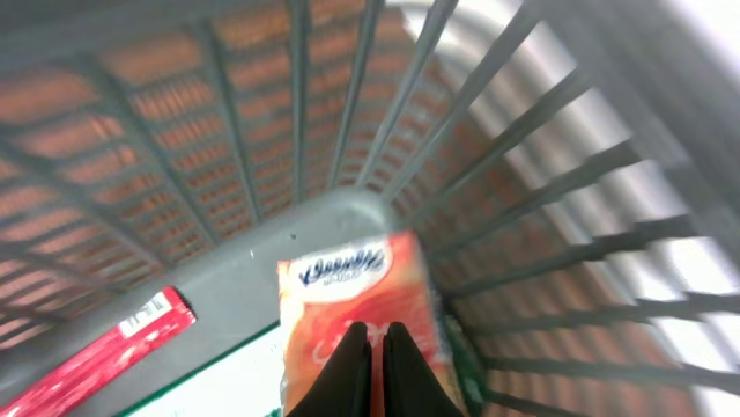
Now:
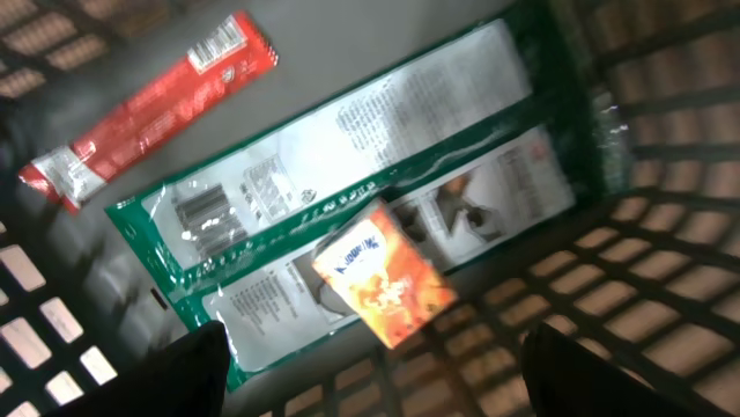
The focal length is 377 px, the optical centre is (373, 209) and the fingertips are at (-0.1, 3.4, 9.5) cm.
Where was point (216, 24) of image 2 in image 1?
[147, 300]
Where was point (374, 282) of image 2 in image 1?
out of view
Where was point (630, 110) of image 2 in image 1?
[473, 332]
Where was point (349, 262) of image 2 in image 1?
out of view
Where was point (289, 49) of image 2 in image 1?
[206, 310]
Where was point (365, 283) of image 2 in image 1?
out of view
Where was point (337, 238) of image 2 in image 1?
out of view
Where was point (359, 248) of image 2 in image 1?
out of view
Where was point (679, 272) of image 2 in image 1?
out of view
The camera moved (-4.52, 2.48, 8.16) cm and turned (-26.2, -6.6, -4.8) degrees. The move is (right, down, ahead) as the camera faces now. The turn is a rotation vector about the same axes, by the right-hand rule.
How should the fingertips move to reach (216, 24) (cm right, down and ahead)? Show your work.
Match in image 1: (147, 300)
Lens distortion: small
Without the rotation = (147, 300) rotated by (26.2, 6.6, 4.8) degrees = (202, 108)
Disparity in y = 108 - 24 = 84 px
Pixels from centre = 108 - 209 = -101 px
Depth = (focal length * move down - pixels from centre * move ahead) / disparity = (377 * 2.48 - (-101) * 8.16) / 84 = (934.96 - (-824.16)) / 84 = 1759.12 / 84 = 20.9 cm
Right of the camera = (x - centre x) * depth / focal length = (216 - 373) * 20.9 / 377 = -8.7 cm
Down from the camera = (y - centre y) * depth / focal length = (24 - 209) * 20.9 / 377 = -10.3 cm
From the fingertips = (right, down, depth) - fingertips = (-8.7, -10.3, 20.9) - (-0.1, 3.4, 9.5) = (-8.6, -13.7, 11.4) cm
Would closing now pinch that exact spot? no
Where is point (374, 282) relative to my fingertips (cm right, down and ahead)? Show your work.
Match in image 1: out of view, so can't triangulate
Depth by eye ~ 21.7 cm
Right of the camera = (x - centre x) * depth / focal length = (374 - 373) * 21.7 / 377 = 0.1 cm
Down from the camera = (y - centre y) * depth / focal length = (282 - 209) * 21.7 / 377 = 4.2 cm
From the fingertips = (right, down, depth) - fingertips = (0.1, 4.2, 21.7) - (-0.1, 3.4, 9.5) = (0.2, 0.8, 12.2) cm
Would closing now pinch that exact spot? no
